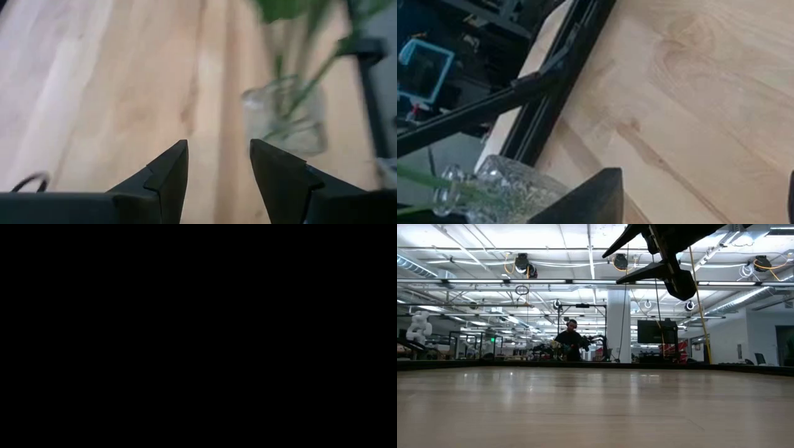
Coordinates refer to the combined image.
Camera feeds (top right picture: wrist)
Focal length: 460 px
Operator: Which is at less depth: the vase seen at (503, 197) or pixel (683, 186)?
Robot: pixel (683, 186)
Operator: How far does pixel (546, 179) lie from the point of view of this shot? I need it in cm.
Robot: 46.1
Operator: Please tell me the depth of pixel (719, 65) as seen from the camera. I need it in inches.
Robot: 14.2
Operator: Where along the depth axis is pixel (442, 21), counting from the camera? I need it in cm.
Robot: 262.2
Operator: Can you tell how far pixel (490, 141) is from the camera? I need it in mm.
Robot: 732
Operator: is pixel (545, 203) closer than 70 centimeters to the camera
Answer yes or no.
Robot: Yes
